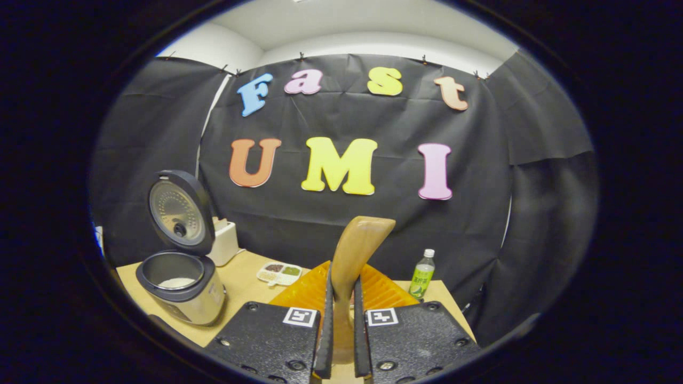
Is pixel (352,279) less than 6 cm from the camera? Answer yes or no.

No.

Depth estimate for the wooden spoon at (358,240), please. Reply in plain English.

The wooden spoon at (358,240) appears at a camera distance of 9.7 cm.

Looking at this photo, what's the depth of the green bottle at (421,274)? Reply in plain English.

The green bottle at (421,274) sits 43.6 cm from the camera.

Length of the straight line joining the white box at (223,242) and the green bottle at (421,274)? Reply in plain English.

The distance of the white box at (223,242) from the green bottle at (421,274) is about 76.0 cm.

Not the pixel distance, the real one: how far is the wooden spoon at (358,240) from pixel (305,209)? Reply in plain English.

Between the wooden spoon at (358,240) and pixel (305,209), the distance is 75.7 cm.

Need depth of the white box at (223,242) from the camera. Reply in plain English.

The camera sees the white box at (223,242) at a depth of 56.9 cm.

